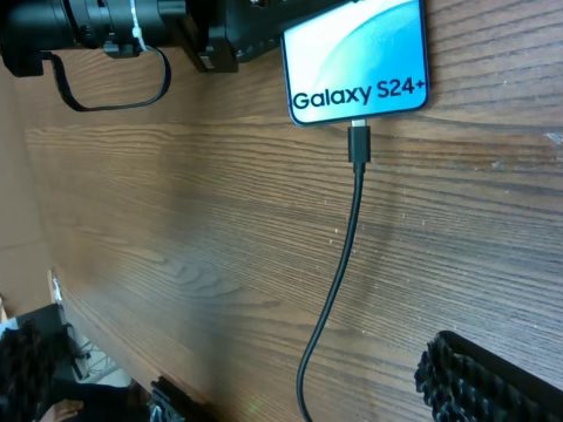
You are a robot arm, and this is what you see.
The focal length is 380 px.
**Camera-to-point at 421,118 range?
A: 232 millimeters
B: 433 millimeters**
A

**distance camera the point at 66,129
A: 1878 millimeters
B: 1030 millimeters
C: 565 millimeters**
C

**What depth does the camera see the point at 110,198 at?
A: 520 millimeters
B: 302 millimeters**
A

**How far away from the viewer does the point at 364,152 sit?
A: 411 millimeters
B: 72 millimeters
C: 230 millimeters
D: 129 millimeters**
C

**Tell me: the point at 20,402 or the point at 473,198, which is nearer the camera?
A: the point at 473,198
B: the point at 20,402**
B

